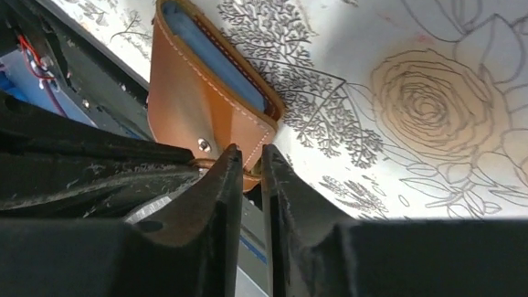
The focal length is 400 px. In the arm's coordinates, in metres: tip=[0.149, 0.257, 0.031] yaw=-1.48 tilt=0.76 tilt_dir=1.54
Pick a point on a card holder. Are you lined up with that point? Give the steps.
Card holder: at (216, 107)
Going straight down, the gripper lands at: (276, 130)
Offset right in the picture ~ -0.025 m
Offset up in the picture ~ 0.002 m
Picture right, in the arm's axes = (cos(yaw), sin(yaw)) = (cos(-1.48), sin(-1.48)) = (0.091, -0.996)
Picture up, in the arm's axes = (-sin(yaw), cos(yaw)) = (0.996, 0.091)
Move = offset right * picture right + offset up * picture up = -0.025 * (0.091, -0.996) + 0.002 * (0.996, 0.091) = (0.000, 0.025) m
Target = tip + move = (0.149, 0.257) + (0.000, 0.025) = (0.149, 0.282) m
Length of the move = sqrt(0.000**2 + 0.025**2) = 0.025 m
Lined up (within 0.02 m)? 0.025 >= 0.02, so no
